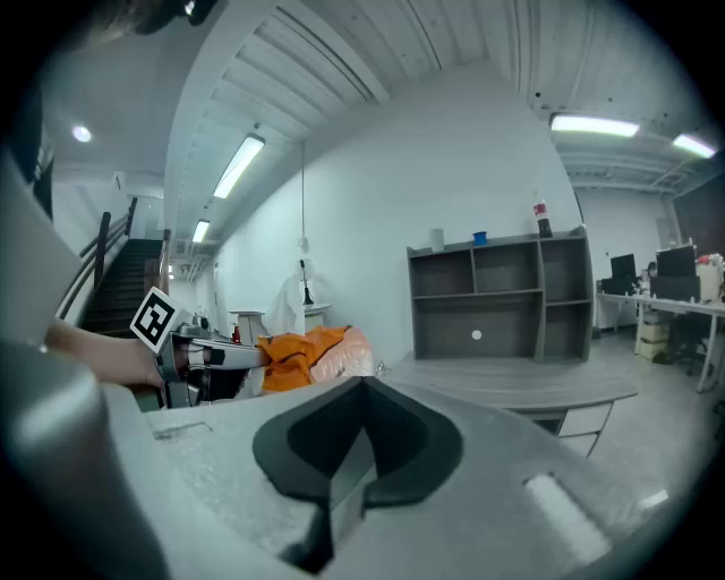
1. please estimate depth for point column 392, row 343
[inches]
42.4
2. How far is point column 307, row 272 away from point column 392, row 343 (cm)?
82.6
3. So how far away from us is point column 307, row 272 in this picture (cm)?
129.7
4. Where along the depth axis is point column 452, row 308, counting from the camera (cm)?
86.3
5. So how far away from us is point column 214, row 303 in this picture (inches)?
146.0
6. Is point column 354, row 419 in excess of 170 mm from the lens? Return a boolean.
false
